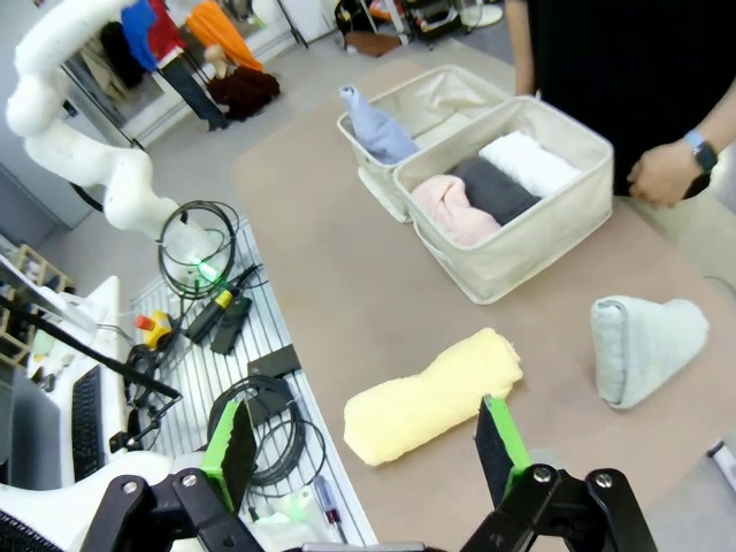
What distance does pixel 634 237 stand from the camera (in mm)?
564

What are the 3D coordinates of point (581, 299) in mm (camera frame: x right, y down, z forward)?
(308, 21, 552)

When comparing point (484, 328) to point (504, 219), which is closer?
point (484, 328)

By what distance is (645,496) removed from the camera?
0.382 m

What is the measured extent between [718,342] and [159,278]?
4.649ft

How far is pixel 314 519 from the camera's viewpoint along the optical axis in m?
0.645

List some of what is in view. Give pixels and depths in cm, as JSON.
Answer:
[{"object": "pink roll", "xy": [451, 207], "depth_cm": 60.5}]

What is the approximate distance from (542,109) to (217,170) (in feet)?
9.241

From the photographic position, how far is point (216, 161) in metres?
3.050

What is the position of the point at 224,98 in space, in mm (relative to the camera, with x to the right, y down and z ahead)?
(-1216, -1576, 3140)

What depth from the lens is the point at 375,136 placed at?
0.733 metres

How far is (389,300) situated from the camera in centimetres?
67.6

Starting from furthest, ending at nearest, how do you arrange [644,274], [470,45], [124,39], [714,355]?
[124,39] → [470,45] → [644,274] → [714,355]

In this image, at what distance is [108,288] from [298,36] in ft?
11.439

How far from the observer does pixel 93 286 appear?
9.612 feet

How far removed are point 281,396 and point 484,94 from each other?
72.4 cm

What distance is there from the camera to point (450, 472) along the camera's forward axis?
1.635 ft

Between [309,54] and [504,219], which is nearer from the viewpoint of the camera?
[504,219]
